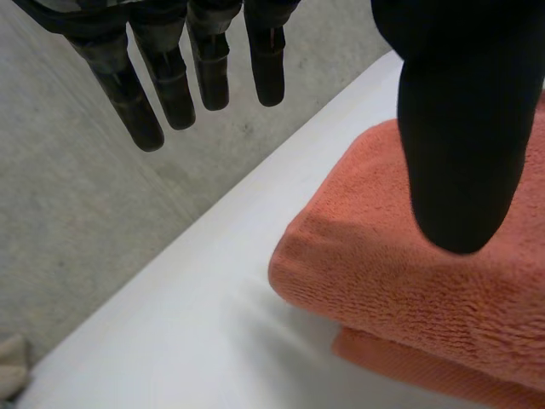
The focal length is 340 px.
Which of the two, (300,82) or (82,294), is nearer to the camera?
(82,294)

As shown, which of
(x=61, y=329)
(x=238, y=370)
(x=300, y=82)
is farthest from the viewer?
(x=300, y=82)

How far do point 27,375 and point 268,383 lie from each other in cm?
50.2

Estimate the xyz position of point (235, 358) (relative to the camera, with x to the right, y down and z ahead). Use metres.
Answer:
(-0.029, 0.115, 0.254)

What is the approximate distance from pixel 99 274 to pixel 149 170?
20.4 cm

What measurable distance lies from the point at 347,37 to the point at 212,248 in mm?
637

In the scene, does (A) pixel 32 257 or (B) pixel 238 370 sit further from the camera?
(A) pixel 32 257

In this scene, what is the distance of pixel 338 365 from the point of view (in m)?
0.20

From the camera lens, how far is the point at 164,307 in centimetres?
41.0

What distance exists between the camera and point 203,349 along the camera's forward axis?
287 millimetres

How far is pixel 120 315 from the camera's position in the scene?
0.49 m

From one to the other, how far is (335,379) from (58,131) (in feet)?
1.87

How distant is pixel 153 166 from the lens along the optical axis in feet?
2.02

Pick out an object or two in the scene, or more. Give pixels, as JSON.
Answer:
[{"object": "orange towel", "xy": [400, 281]}]

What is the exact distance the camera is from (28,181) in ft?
1.73

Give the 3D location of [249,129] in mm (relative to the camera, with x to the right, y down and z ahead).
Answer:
(-51, -162, 702)

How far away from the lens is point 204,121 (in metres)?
0.66

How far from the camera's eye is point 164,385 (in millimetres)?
280
